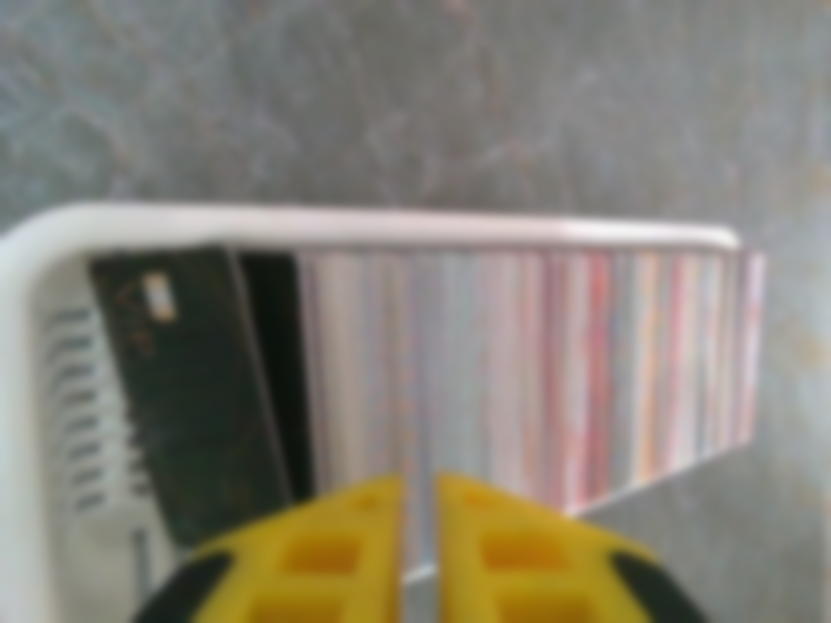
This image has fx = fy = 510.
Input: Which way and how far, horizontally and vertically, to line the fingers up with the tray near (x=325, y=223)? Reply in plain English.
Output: Needs 2.4 centimeters to the left and 3.7 centimeters up to point at the tray near (x=325, y=223).
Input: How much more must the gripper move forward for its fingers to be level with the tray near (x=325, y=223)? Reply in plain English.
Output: Roughly 5.1 centimeters.
